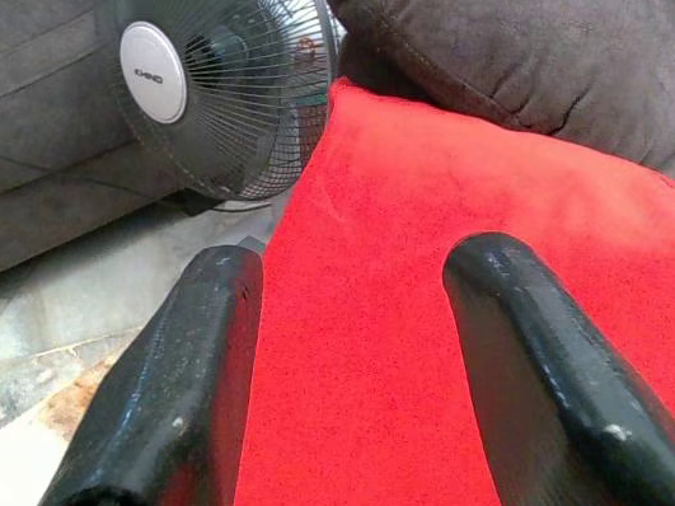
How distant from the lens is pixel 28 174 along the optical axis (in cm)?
65.9

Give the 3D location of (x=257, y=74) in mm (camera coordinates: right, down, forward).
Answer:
(-80, -179, 511)

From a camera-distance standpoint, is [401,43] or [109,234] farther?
[109,234]

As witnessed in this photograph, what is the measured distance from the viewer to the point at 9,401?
2.214 feet

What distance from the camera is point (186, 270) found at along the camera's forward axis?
0.087m

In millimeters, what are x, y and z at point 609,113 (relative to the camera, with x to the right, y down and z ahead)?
(148, -76, 284)

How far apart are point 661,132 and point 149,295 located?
0.718m

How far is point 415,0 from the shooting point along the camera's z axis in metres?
0.319

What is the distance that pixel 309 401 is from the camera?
312 mm

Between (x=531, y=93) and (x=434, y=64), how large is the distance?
0.066 m

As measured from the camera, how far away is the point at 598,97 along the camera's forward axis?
282mm

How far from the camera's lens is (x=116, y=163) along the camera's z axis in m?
0.751

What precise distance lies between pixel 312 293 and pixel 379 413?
82mm

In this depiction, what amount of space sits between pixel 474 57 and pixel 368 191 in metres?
0.101

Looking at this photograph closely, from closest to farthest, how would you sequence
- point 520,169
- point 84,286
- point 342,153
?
point 520,169 < point 342,153 < point 84,286

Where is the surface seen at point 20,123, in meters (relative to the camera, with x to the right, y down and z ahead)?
(-0.386, -0.158, 0.614)

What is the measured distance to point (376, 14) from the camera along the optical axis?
0.345 meters

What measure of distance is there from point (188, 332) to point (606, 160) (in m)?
0.258

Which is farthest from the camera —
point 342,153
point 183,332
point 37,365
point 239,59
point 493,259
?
point 37,365

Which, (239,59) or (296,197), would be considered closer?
(296,197)

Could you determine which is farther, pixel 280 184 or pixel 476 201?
pixel 280 184

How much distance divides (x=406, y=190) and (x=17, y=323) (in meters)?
0.717

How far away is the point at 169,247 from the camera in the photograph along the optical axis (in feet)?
2.921
